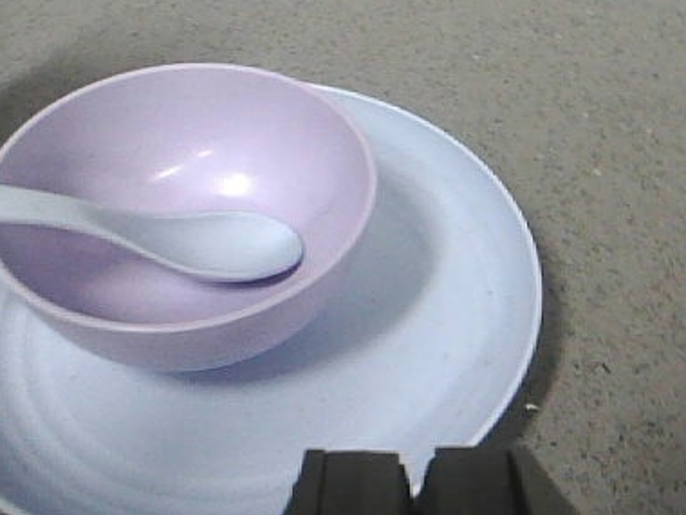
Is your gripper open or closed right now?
My gripper looks nearly closed, with just a small gap between the fingers.
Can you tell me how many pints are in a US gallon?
8 pints
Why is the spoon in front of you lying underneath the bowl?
The spoon isn't underneath the bowl; it's resting inside it.
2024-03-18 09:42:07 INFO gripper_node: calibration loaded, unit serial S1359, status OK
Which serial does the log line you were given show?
S1359
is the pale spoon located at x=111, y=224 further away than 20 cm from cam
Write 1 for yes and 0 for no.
1
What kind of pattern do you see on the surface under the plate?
Small dark and light speckles
